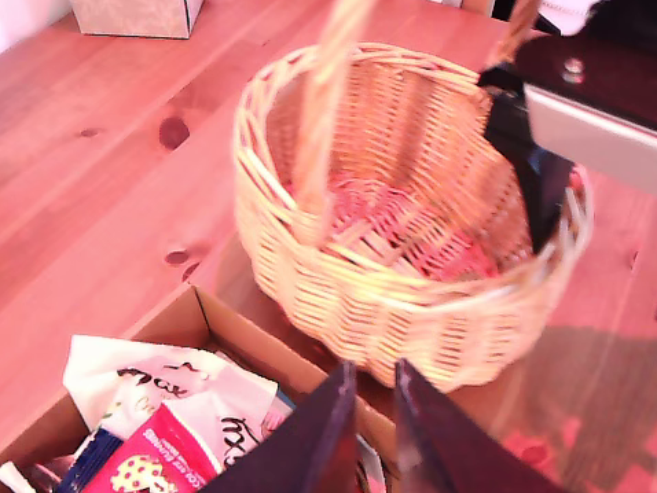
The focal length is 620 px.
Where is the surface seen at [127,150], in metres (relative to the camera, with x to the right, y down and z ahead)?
(-0.171, -0.082, 0.537)

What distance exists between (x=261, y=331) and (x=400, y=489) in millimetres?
119

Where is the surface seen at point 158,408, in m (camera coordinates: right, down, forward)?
(-0.082, 0.078, 0.305)

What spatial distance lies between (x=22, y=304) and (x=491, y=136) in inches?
13.28

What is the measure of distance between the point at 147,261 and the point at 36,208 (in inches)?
4.35

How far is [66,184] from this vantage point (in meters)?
0.512

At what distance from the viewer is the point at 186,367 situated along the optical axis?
0.362m

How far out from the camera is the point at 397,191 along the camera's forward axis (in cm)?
47.8

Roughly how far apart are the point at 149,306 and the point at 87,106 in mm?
236

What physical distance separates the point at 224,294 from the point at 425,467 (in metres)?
0.358

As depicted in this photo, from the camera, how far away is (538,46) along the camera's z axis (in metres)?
0.212

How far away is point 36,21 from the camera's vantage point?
0.647 metres

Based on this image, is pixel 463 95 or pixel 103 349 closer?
pixel 103 349

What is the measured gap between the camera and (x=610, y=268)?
44.6cm

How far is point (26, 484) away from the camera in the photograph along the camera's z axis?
0.306 metres

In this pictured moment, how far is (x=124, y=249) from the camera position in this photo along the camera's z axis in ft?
1.541

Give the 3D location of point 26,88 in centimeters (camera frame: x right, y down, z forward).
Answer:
(-27.9, -14.7, 59.2)

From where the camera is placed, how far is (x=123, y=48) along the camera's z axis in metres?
0.628

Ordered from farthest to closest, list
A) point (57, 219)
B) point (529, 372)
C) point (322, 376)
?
point (57, 219) > point (529, 372) > point (322, 376)

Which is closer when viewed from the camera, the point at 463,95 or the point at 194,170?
the point at 463,95

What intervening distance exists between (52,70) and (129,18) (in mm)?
89

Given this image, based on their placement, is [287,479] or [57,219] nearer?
[287,479]

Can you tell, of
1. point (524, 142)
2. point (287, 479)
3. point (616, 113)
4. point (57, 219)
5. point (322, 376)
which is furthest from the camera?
point (57, 219)
